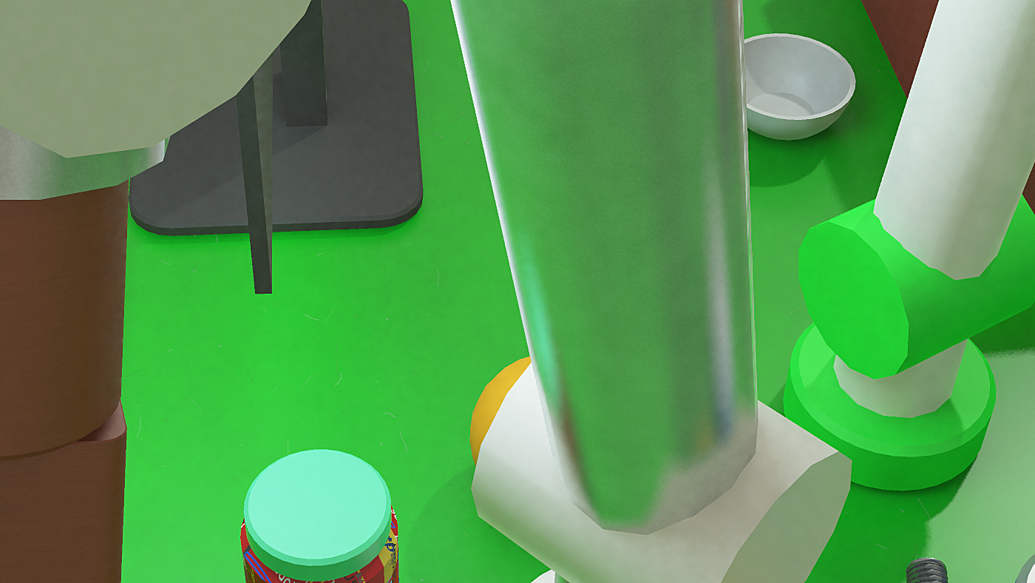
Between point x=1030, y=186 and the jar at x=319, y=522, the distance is 47 centimetres.
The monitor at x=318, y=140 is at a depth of 112 centimetres.
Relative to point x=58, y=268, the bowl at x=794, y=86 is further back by 78 centimetres.
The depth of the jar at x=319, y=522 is 80 centimetres.
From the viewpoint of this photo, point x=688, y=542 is 69 centimetres away.
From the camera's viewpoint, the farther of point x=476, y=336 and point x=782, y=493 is point x=476, y=336.
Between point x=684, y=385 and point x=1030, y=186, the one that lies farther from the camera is point x=1030, y=186.
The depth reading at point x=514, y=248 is 58 centimetres.
